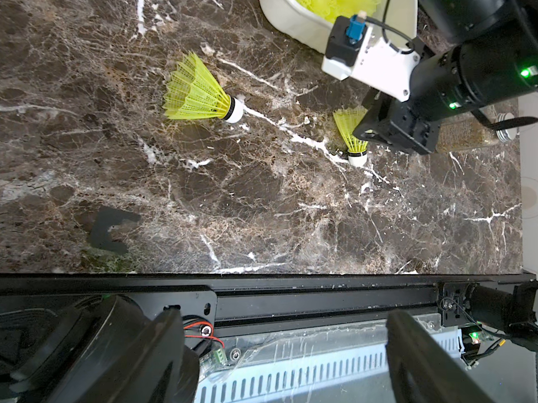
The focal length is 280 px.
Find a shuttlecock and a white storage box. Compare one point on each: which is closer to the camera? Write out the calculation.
Shuttlecock: pixel (196, 98), depth ~ 26.1 cm
White storage box: pixel (288, 15), depth ~ 33.1 cm
Comparison: 26.1 < 33.1
Closer to the camera: shuttlecock
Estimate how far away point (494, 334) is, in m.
0.506
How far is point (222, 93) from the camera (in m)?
0.294
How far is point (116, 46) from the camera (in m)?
0.276
